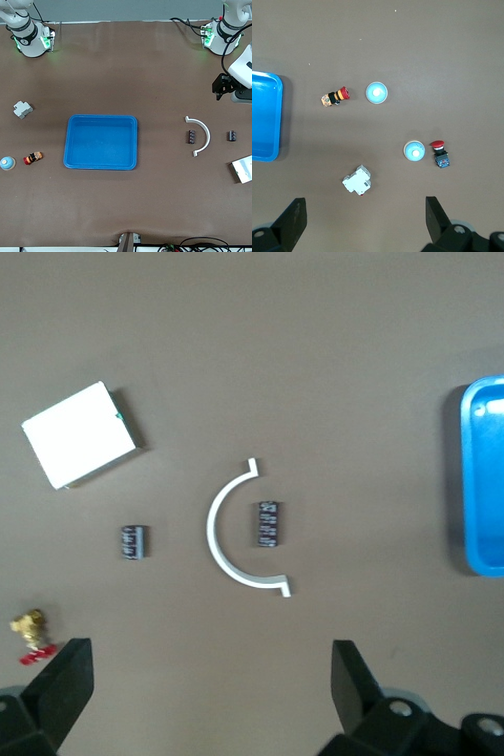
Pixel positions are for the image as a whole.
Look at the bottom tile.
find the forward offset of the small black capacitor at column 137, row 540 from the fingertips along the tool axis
16.1 inches
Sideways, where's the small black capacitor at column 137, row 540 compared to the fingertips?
left by 5.2 inches
